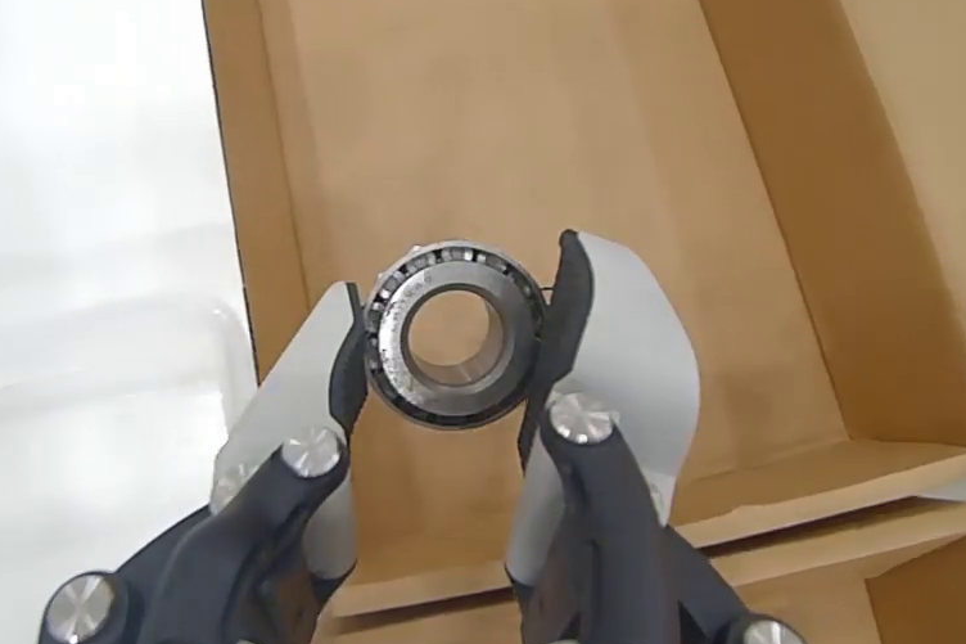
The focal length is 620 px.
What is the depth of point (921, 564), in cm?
19.0
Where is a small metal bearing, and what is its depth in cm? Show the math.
Position in the image: (470, 393)
Opposite edges: (432, 426), (469, 243)
Size in the image = √((469 − 432)² + (426 − 243)²) = 187 px
Real size ≈ 3.7 cm
Depth = focal length × real size / size in the image = 620 × 3.7 / 187 = 12.3 cm
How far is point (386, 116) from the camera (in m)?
0.269
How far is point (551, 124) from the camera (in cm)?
26.2
